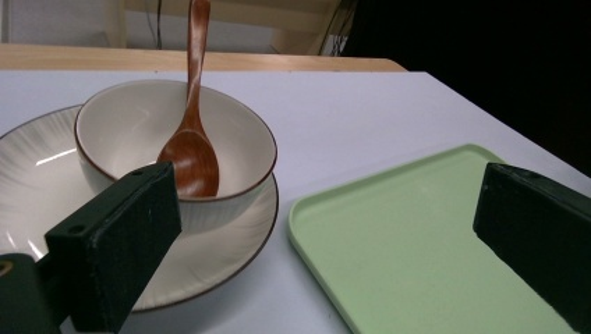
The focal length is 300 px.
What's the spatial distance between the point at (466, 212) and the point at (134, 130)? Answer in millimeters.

335 millimeters.

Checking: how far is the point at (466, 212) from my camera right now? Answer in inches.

13.1 inches.

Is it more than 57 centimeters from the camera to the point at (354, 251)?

No.

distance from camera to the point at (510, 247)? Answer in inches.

3.1 inches.

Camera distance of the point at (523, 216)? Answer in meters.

0.076 meters.

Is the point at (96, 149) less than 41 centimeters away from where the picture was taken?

Yes.

